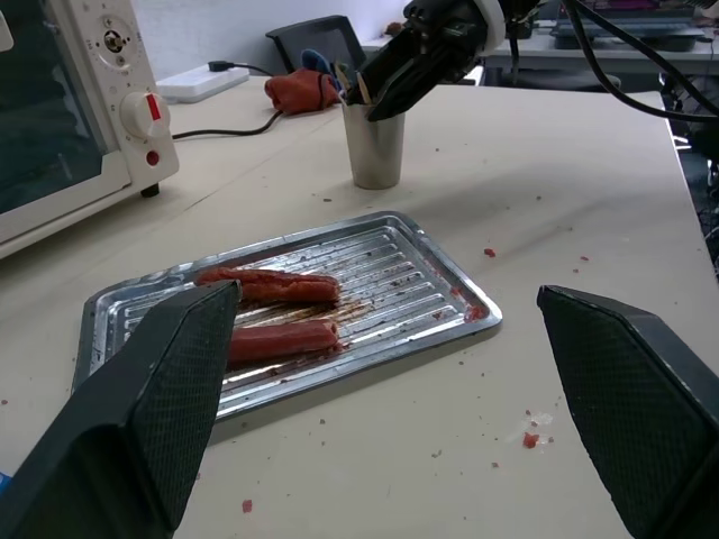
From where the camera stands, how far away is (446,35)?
0.32m

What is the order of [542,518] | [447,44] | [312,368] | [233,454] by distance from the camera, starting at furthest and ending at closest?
[447,44] → [312,368] → [233,454] → [542,518]

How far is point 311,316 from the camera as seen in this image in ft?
0.89

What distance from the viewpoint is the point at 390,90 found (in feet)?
1.19

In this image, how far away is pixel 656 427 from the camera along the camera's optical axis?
6.5cm

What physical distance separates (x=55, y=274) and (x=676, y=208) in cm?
50.9

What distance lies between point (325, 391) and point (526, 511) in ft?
0.34

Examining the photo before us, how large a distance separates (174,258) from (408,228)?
0.608ft

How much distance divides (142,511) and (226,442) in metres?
0.15

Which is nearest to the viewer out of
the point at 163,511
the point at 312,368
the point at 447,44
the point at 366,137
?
the point at 163,511

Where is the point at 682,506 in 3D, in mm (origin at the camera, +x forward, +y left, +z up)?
(61, -46, -33)

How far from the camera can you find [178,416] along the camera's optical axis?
0.07m

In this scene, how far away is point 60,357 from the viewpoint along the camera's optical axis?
25.9 cm

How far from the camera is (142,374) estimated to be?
62 mm

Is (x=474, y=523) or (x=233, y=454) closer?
(x=474, y=523)

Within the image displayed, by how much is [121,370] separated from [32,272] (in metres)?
0.36

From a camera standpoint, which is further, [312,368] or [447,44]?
[447,44]

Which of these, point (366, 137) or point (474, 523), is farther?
point (366, 137)

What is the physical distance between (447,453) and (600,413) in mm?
128

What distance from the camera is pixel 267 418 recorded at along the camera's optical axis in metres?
0.21

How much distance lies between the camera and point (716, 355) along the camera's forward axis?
0.23 m

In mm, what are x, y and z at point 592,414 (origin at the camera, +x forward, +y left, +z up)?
(81, -44, -27)

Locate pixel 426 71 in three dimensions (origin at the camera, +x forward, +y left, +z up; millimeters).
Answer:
(347, -53, 159)
